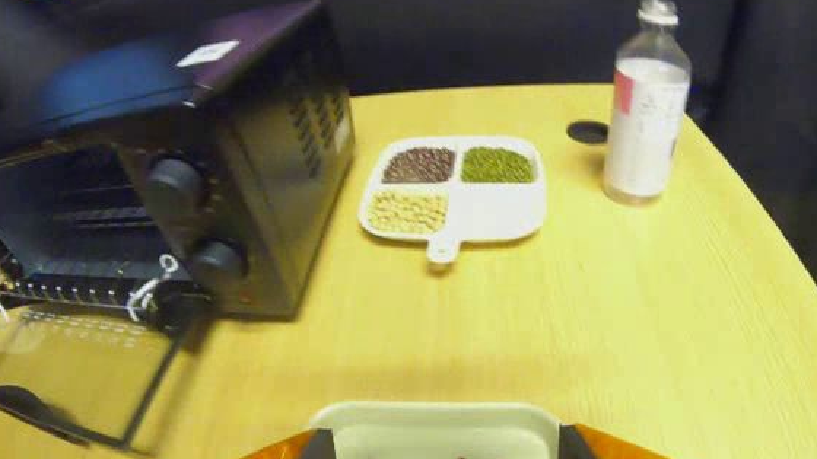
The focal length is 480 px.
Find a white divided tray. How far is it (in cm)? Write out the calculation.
Position in the image: (499, 207)
Endpoints: (364, 200), (546, 200)
Apparent size = 546 - 364 = 182 px
True size ≈ 15.4 cm
Distance from the camera = focal length · true size / apparent size = 480 · 15.4 / 182 = 40.6 cm
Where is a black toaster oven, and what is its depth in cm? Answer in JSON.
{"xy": [178, 168], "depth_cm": 21.4}
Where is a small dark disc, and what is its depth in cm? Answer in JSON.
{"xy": [587, 131], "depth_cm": 47.7}
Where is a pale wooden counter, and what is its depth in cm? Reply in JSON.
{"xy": [660, 327], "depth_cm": 28.8}
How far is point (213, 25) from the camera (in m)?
0.31
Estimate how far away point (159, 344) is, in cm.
31.2
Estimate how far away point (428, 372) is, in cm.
28.5
